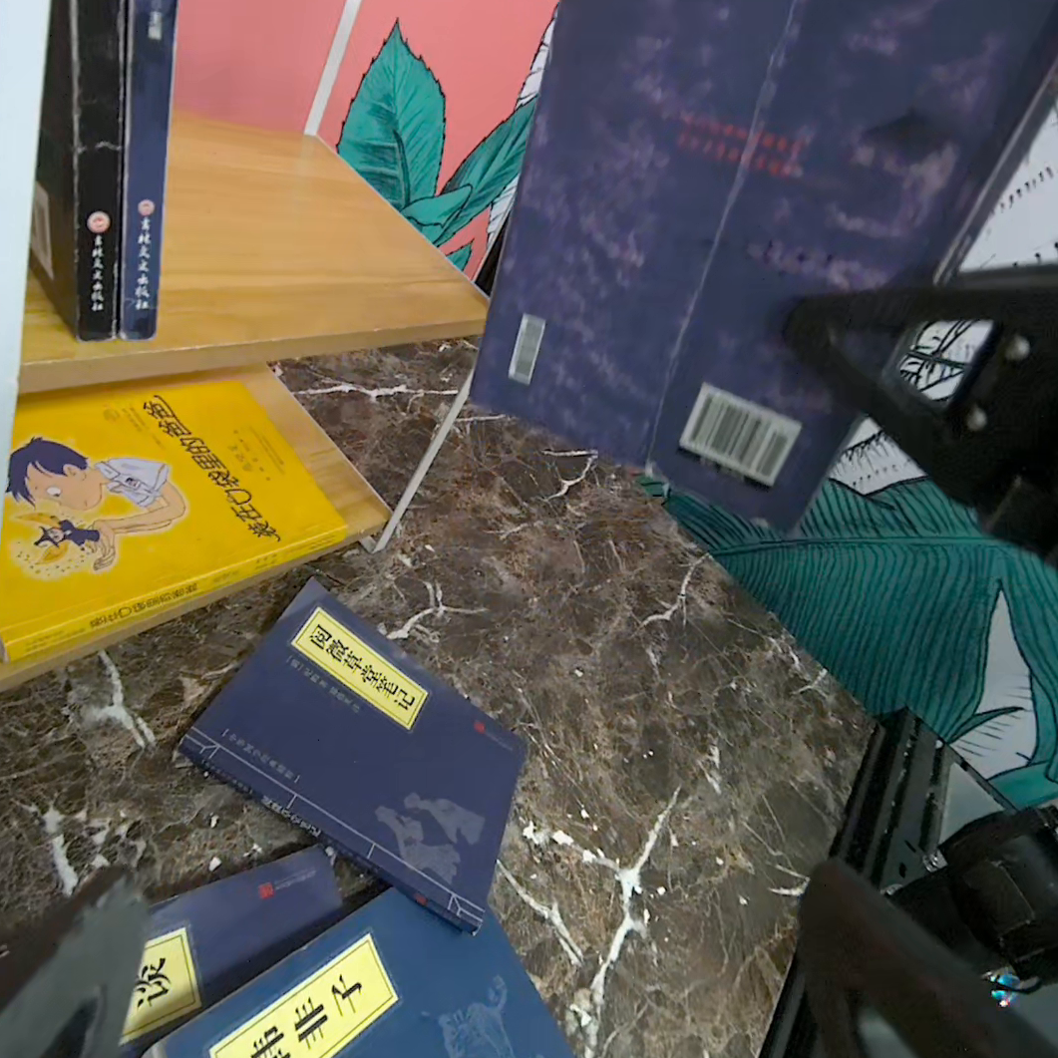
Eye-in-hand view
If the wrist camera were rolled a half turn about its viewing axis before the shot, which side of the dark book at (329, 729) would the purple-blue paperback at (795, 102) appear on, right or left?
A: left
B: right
A
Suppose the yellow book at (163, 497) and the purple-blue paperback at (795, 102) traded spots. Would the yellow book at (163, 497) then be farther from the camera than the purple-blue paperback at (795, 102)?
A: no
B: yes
A
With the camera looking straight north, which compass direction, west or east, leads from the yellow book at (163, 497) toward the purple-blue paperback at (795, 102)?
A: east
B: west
A
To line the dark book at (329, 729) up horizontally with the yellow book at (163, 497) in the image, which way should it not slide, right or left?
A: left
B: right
B
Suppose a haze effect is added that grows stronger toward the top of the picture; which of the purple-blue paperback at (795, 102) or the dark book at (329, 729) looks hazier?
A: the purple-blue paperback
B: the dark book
A
